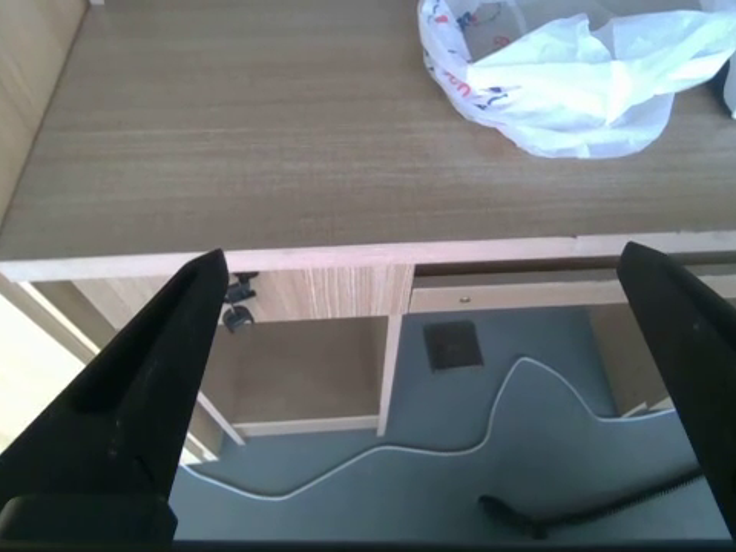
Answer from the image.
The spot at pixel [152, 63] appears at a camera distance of 0.50 m.
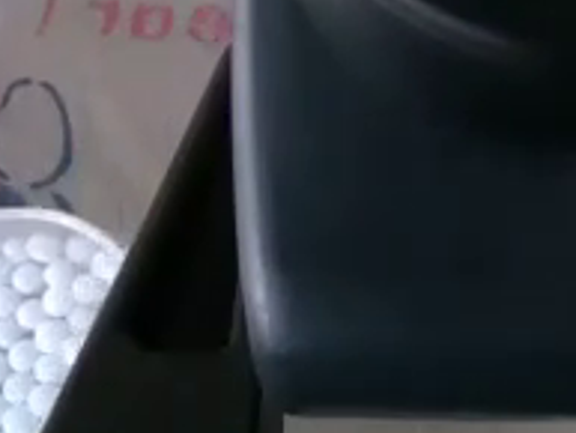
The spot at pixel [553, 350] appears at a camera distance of 0.07 m.
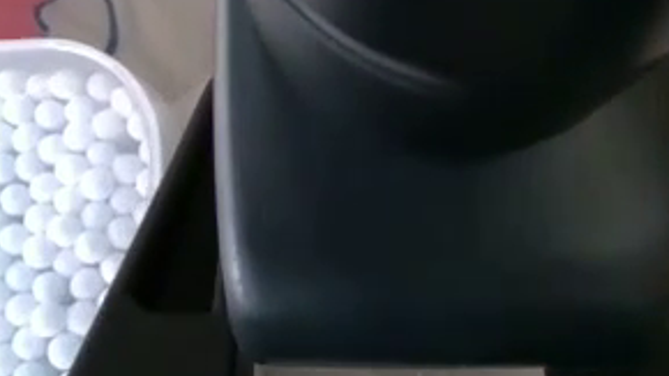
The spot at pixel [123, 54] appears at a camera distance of 0.19 m.
